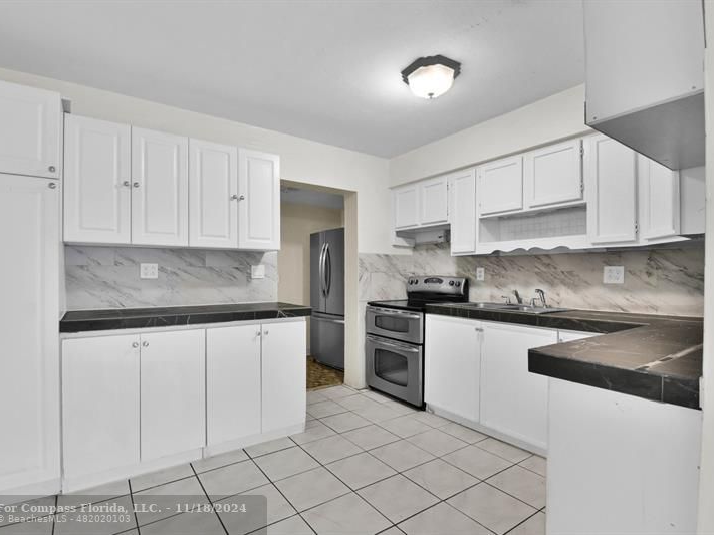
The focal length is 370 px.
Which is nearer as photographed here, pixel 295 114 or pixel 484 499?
pixel 484 499

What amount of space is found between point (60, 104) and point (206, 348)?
5.38 ft

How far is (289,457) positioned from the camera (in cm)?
246

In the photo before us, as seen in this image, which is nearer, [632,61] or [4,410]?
[632,61]

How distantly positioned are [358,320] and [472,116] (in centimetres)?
221

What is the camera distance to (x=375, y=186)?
13.7 ft

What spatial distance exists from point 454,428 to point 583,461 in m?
2.19

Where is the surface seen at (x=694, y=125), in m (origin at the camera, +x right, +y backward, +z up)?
(0.95, -1.09, 0.40)

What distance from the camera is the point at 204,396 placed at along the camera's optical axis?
2410mm

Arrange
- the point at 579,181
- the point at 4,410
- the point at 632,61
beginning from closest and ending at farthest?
the point at 632,61
the point at 4,410
the point at 579,181

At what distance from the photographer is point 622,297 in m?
2.74

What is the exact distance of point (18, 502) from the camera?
6.18ft

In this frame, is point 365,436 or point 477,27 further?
point 365,436

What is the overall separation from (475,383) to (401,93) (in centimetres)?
226

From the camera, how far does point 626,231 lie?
2.44 meters

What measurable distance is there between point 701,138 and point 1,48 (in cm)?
338

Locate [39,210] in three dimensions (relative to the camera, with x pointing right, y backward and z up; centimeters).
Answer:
(-173, -196, 31)

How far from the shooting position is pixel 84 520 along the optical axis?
1775mm

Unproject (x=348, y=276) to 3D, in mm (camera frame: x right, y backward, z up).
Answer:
(-99, -4113, -100)

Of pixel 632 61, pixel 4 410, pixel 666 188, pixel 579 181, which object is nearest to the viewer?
pixel 632 61

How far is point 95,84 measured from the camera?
2.53 metres

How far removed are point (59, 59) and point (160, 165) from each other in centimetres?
80

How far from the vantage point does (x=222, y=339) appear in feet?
8.17
